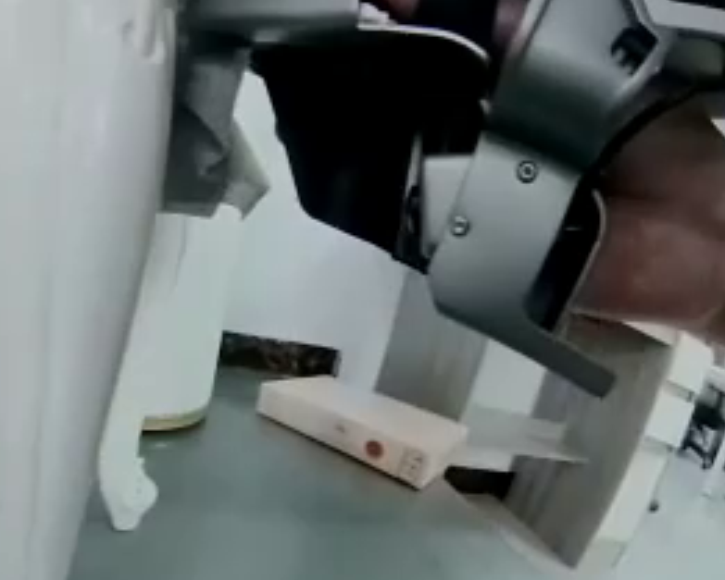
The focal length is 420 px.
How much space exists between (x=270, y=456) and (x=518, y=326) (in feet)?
1.74

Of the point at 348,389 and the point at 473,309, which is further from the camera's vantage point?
the point at 348,389

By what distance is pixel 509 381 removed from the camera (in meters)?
1.38

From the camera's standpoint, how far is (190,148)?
5.89 inches

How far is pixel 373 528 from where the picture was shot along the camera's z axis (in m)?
0.46

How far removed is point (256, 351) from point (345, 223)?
3.196 ft

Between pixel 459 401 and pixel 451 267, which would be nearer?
pixel 451 267

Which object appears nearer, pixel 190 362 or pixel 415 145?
pixel 415 145

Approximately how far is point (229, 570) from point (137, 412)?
0.551ft

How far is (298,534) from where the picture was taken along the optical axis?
0.40m

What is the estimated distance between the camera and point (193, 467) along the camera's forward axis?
18.37 inches

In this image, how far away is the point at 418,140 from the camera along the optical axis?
0.15 metres

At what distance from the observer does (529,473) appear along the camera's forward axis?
137.8cm

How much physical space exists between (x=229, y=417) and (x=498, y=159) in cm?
66.2

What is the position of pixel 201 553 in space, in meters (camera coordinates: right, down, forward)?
(-0.127, 0.238, 0.314)

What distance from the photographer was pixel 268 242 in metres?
1.08

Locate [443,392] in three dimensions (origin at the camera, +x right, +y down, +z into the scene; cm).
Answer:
(18.1, 21.6, 96.9)
